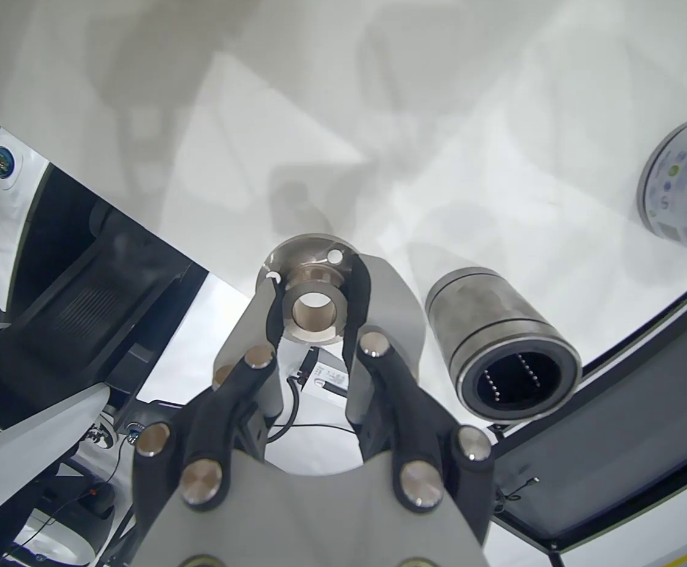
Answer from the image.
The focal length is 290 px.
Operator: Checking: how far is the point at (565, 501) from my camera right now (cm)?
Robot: 57.0
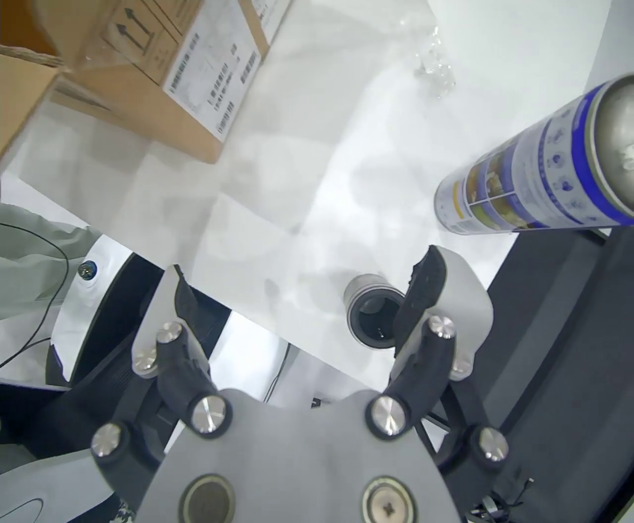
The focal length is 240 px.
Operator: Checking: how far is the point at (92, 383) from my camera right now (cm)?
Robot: 51.4
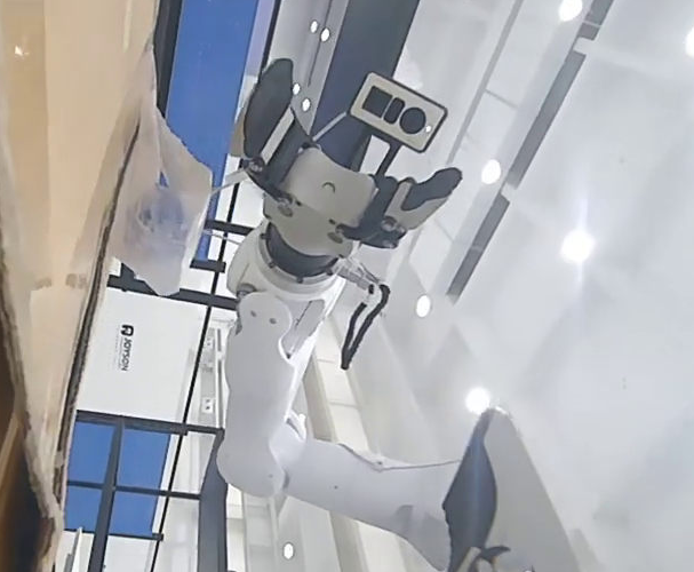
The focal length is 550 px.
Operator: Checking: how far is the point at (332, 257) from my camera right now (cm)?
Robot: 43.0
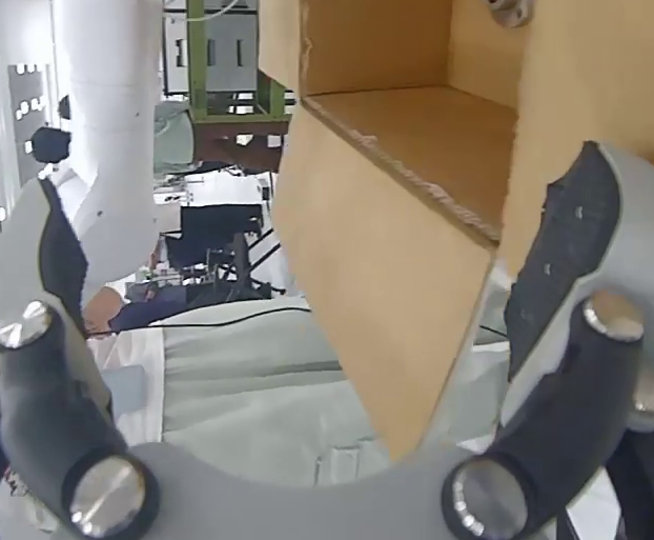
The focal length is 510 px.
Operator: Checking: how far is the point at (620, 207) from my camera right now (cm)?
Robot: 8.5
